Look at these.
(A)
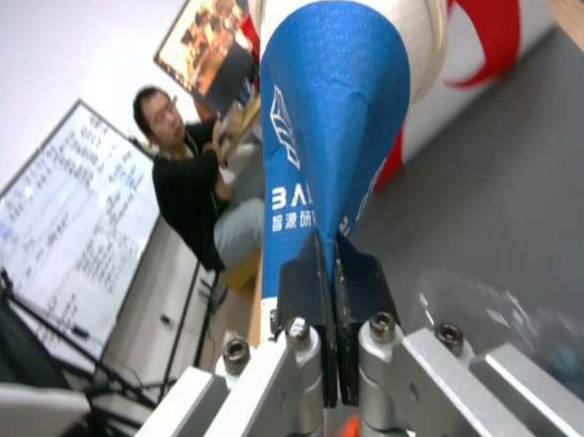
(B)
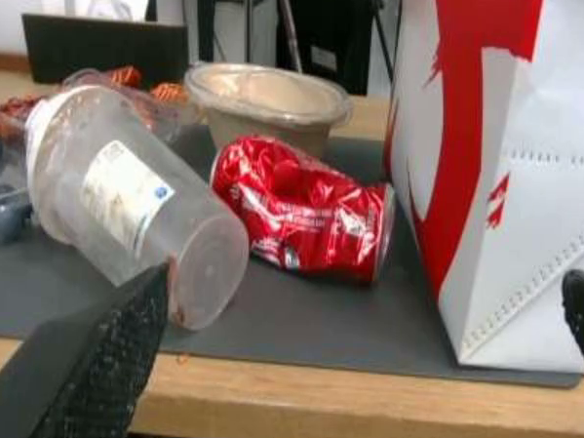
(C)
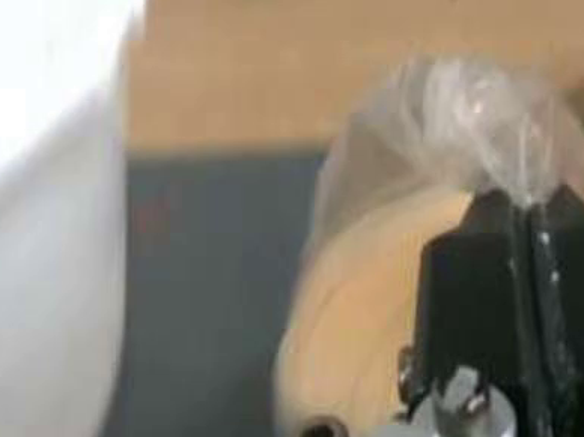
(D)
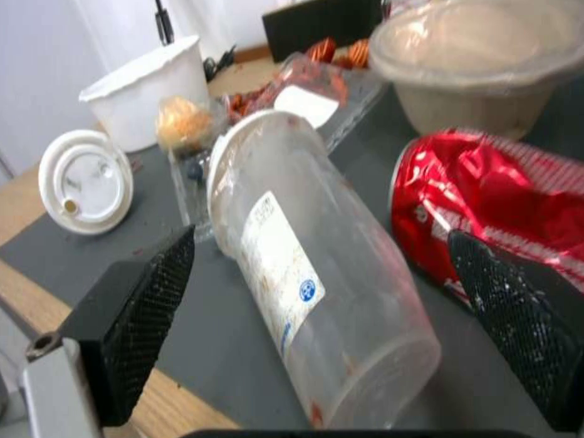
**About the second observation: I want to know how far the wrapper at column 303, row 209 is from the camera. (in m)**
0.33 meters

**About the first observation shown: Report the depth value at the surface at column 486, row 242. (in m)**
0.35 meters

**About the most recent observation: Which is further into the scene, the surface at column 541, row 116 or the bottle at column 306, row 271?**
the surface at column 541, row 116

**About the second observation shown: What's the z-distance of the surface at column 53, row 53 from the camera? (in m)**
0.77 meters

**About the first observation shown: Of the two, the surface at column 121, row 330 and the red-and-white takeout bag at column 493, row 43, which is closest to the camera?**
the red-and-white takeout bag at column 493, row 43

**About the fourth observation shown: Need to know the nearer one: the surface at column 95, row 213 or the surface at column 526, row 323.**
the surface at column 526, row 323

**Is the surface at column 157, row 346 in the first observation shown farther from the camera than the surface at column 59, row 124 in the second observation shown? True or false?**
true

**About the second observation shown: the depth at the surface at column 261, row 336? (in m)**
0.29 meters

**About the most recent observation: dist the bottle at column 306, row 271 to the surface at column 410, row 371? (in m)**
0.05 meters

